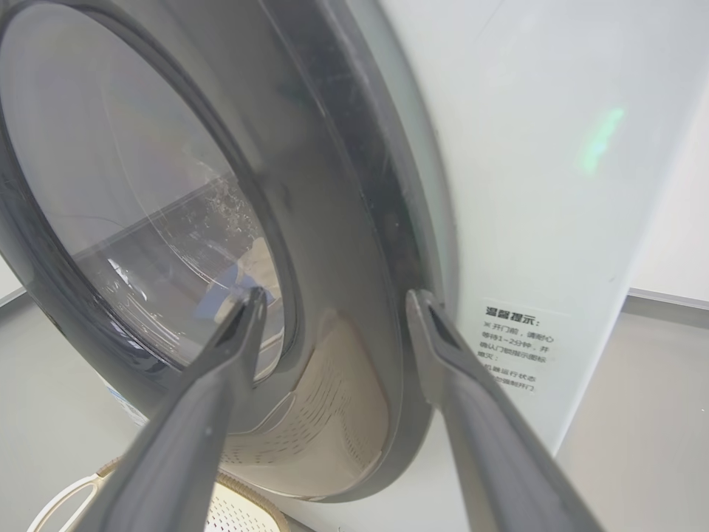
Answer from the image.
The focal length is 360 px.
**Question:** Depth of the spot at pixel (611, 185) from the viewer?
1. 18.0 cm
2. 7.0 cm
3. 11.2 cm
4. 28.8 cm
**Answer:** 3. 11.2 cm

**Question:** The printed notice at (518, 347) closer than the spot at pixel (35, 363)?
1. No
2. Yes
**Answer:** 2. Yes

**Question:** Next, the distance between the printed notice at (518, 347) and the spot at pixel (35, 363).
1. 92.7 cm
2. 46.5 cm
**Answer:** 1. 92.7 cm

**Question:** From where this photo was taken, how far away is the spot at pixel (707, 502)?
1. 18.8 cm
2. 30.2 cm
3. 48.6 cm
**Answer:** 3. 48.6 cm

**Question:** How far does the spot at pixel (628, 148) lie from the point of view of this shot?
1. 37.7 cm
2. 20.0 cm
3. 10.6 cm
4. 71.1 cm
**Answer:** 3. 10.6 cm

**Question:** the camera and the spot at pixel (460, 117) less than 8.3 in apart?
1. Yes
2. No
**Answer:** 1. Yes

